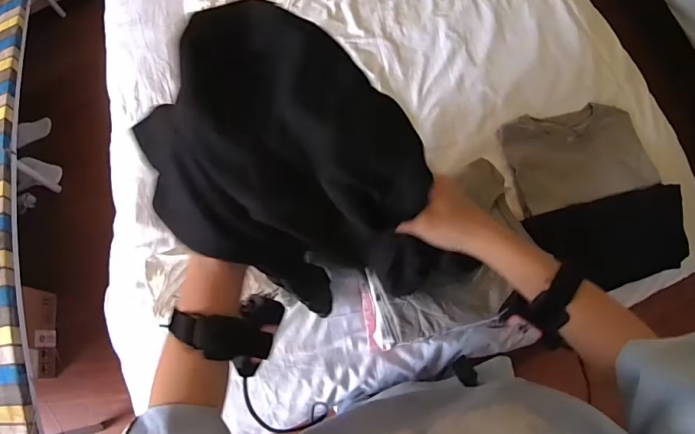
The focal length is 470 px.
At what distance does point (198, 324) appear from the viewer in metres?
0.331

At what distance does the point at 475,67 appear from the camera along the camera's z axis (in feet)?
3.080

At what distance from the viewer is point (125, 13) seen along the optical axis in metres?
1.063

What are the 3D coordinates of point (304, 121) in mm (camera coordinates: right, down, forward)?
(-26, -58, 280)

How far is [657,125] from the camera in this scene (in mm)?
838

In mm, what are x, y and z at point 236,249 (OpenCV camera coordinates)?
(-81, 25, 340)

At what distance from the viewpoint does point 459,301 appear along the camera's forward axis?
675 mm

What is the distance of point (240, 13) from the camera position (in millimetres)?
270

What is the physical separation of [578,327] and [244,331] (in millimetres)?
273

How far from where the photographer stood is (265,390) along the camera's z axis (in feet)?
2.502

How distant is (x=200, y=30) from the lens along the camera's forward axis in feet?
0.897

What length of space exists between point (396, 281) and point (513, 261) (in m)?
0.202

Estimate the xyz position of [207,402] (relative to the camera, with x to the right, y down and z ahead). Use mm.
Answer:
(-106, 148, 339)

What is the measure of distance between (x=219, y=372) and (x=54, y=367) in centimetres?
136.8

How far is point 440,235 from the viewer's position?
1.309ft
